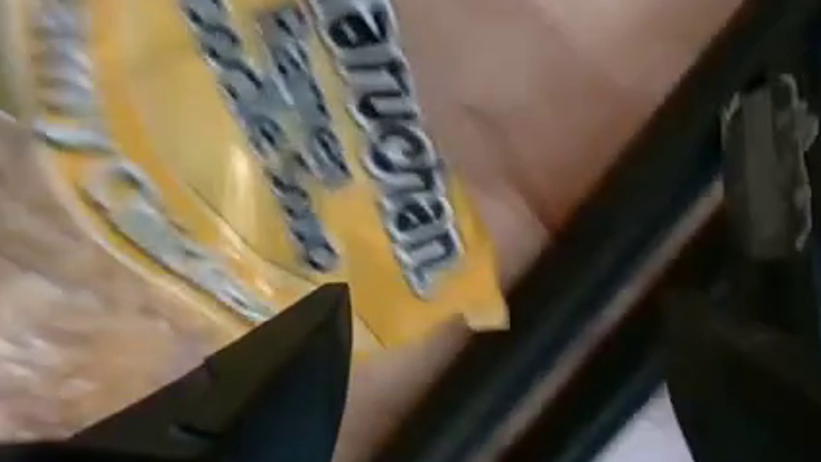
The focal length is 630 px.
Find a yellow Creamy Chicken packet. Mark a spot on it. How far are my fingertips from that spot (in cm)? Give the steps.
Where the fingertips would meet: at (523, 313), depth: about 10.9 cm
Yellow Creamy Chicken packet: at (207, 80), depth: about 10.5 cm
Ahead = object depth - fingertip depth = 10.5 - 10.9 = -0.4 cm
Right of the fingertips: about -5.3 cm
Down from the fingertips: about -4.0 cm
Distance = sqrt(ahead^2 + right^2 + down^2) = sqrt((-0.4)^2 + (-5.3)^2 + (-4.0)^2) = 6.7 cm
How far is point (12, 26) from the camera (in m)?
0.090
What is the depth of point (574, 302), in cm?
19.6
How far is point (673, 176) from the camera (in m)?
0.183
